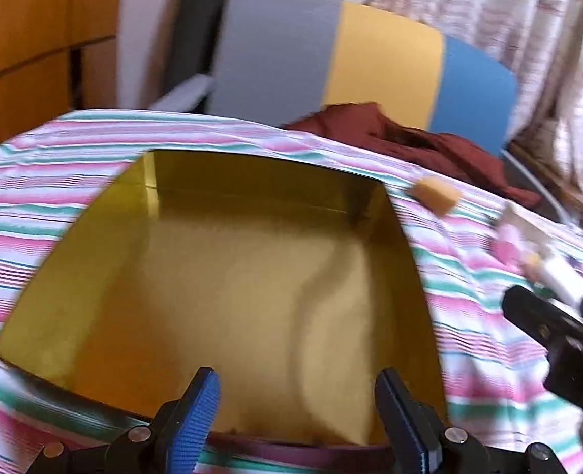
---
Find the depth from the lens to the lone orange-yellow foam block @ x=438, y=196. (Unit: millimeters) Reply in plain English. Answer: 391 mm or so.
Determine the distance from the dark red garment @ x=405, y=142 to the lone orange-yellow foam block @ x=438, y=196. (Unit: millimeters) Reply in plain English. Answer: Around 341 mm, point to point.
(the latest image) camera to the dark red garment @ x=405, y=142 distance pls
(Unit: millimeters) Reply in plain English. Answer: The camera is 680 mm from the dark red garment @ x=405, y=142.
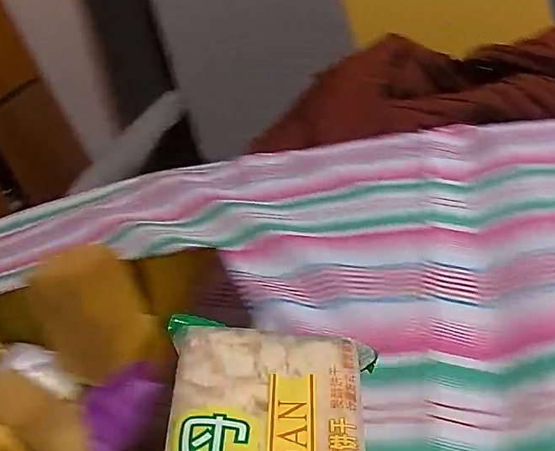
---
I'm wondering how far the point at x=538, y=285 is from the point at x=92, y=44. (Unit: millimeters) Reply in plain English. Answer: Roughly 1373 mm.
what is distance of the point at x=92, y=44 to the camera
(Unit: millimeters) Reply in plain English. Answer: That's 1332 mm.
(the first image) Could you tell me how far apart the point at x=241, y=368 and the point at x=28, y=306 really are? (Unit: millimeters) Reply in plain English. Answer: I'd say 158 mm.
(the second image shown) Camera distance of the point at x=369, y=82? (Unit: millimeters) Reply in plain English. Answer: Somewhere near 592 mm.
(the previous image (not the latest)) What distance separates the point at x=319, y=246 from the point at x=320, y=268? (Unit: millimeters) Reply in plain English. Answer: About 30 mm.
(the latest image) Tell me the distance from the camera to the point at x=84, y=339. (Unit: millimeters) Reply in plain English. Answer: It's roughly 285 mm from the lens.
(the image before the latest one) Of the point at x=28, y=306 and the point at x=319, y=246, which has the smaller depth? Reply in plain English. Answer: The point at x=28, y=306, it seems.
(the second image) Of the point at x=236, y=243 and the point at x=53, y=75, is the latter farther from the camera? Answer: Yes.
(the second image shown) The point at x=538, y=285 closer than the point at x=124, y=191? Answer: Yes.
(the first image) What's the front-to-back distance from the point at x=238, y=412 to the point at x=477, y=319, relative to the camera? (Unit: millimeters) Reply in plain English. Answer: Looks like 89 mm.
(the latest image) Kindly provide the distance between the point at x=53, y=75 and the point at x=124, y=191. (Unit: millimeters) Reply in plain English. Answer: Close to 1029 mm.
